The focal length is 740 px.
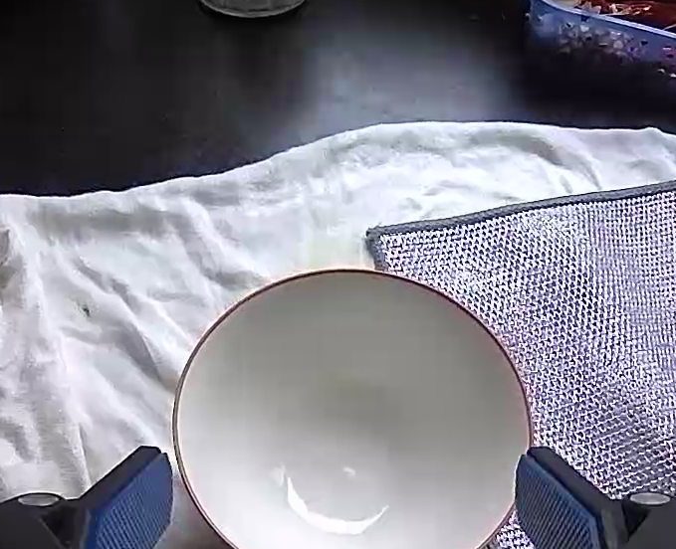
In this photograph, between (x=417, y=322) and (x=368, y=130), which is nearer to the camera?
(x=417, y=322)

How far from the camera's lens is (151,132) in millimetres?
385

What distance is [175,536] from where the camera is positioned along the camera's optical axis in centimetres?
26.2

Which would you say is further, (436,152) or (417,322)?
(436,152)

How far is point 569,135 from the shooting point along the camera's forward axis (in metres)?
0.400

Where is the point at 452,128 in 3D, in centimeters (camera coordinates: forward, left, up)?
(39.1, -6.1, 7.8)

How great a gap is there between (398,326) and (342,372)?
2.7 cm

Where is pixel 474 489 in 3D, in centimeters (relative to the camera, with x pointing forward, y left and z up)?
(23.8, -4.5, -7.2)

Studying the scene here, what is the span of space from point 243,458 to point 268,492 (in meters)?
0.015

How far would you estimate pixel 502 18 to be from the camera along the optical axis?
47.0 cm

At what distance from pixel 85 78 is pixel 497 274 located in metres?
0.258

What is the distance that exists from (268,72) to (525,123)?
150mm

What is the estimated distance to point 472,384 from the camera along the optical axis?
25.5 cm

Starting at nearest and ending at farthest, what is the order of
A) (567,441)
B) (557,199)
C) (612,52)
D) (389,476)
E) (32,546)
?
(32,546) < (389,476) < (567,441) < (557,199) < (612,52)

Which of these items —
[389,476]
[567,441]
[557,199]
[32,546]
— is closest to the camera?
[32,546]

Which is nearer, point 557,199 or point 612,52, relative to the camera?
point 557,199

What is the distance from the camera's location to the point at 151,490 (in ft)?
0.431

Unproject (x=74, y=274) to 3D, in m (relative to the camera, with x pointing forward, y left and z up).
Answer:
(0.325, 0.120, 0.000)

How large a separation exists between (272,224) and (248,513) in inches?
6.10

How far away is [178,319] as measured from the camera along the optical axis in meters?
0.318

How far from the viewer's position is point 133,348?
0.307 metres

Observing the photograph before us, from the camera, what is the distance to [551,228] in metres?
0.362

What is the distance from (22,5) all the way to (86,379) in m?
0.293
